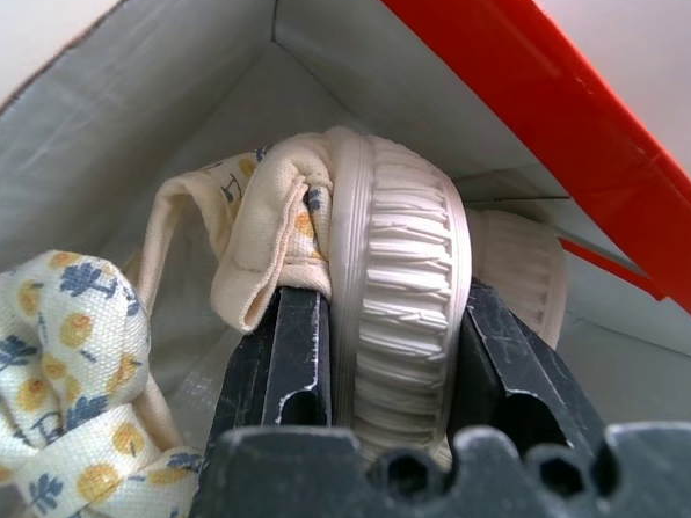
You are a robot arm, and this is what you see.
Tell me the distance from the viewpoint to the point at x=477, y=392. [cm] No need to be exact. 7 centimeters
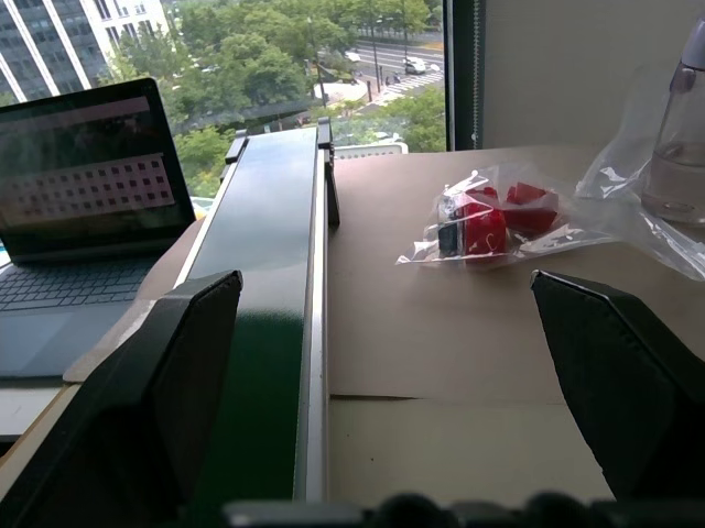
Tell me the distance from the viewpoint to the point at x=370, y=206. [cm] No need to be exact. 46 centimeters
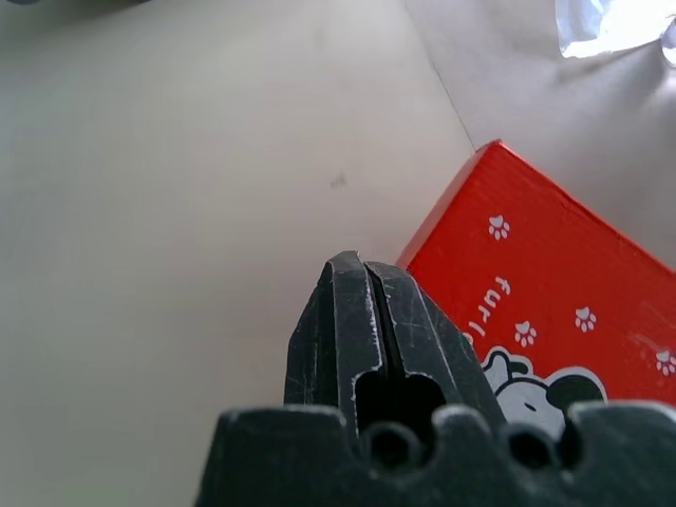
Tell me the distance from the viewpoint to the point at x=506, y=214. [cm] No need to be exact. 13 centimeters
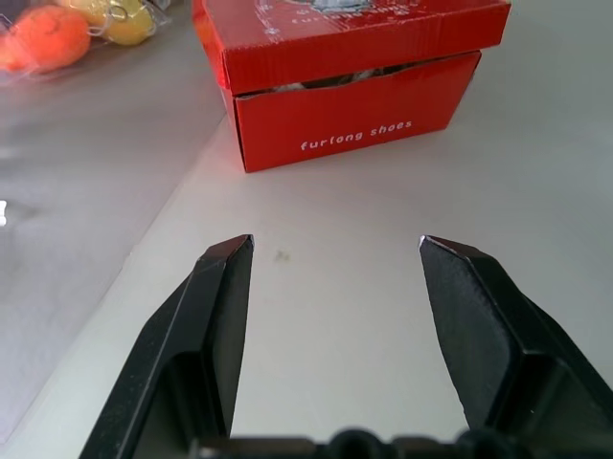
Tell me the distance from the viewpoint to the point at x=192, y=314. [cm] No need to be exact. 7 centimeters
